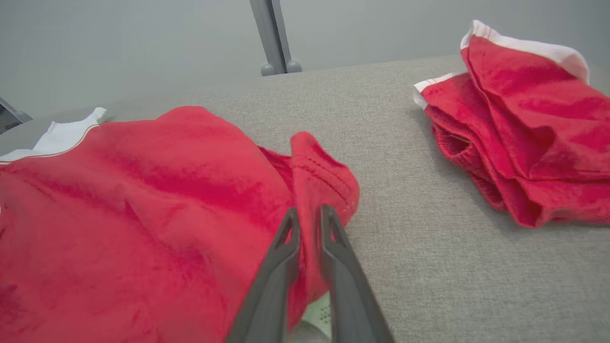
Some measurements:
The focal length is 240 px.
distance the red cloth at 142,199 and the spot at 464,203
Give it in cm. Reply in plain English.
Best guess: 24.4 cm.
